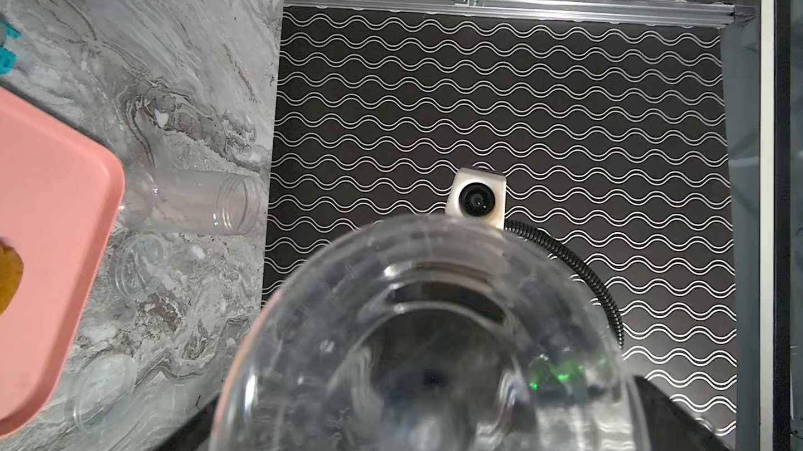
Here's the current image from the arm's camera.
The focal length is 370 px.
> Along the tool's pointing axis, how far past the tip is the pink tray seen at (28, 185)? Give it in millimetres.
201
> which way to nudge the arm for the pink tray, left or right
left
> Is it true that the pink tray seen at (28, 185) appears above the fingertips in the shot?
yes
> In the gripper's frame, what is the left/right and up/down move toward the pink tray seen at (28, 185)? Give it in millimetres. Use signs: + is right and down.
[-326, 44]
